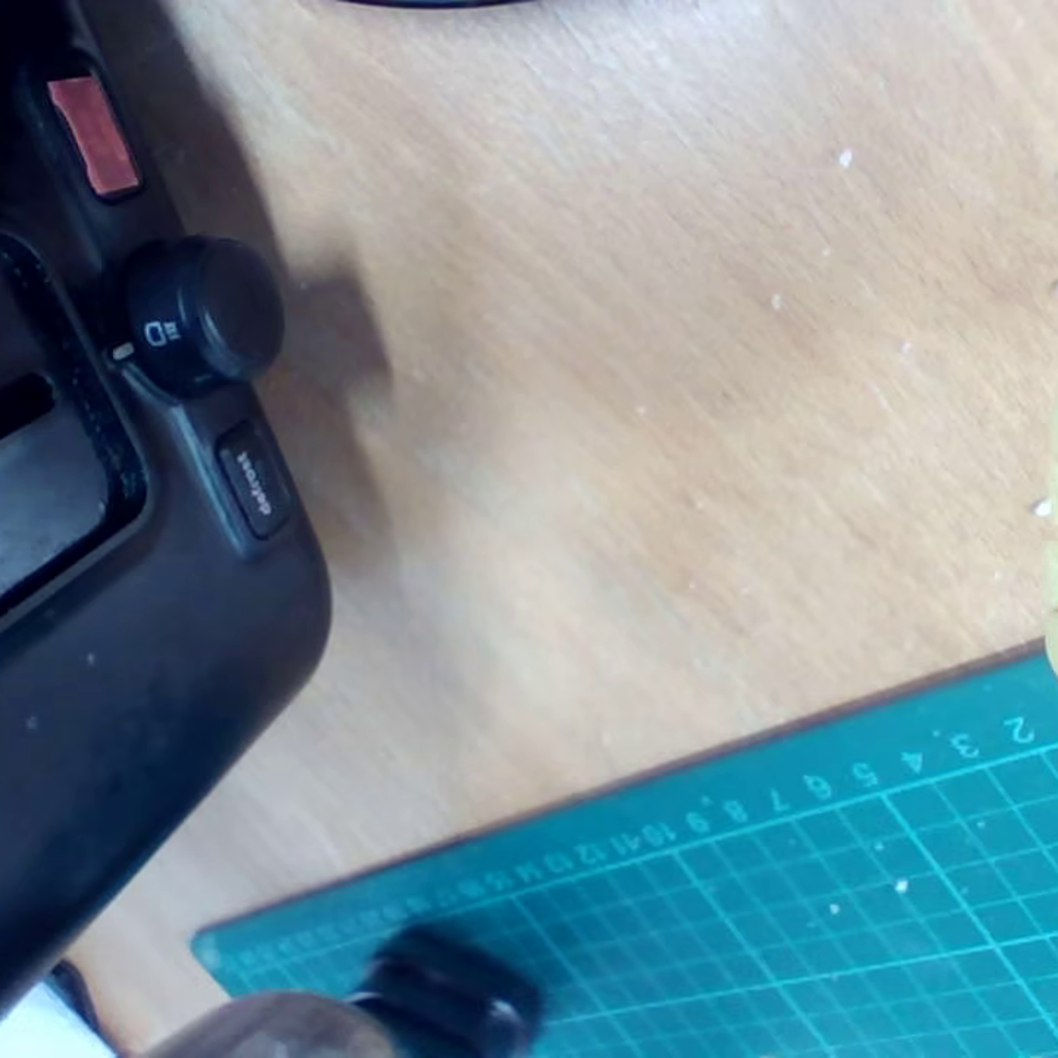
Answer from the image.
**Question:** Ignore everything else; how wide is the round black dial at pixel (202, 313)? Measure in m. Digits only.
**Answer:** 0.033

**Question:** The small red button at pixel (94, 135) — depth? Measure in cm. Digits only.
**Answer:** 22.9

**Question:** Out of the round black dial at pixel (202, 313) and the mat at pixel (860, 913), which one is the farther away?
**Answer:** mat

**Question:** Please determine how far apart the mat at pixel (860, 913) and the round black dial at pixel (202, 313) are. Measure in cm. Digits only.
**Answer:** 24.1

